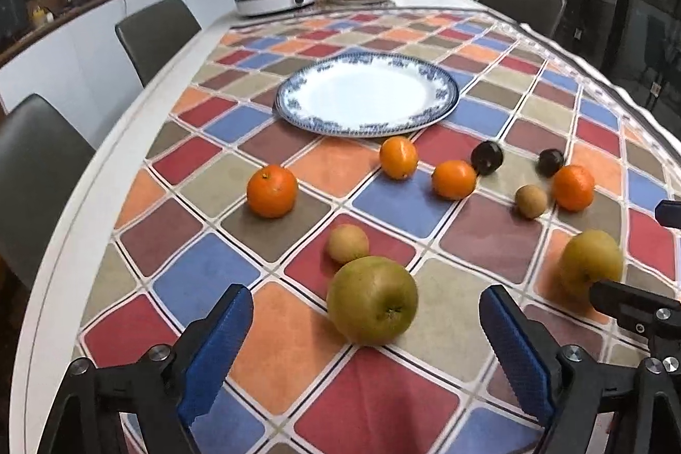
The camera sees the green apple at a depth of 15.0 centimeters.
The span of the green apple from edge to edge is 4.8 centimeters.
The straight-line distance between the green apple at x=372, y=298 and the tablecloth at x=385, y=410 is 6.6 centimeters.
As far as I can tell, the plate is 36.1 centimeters from the camera.
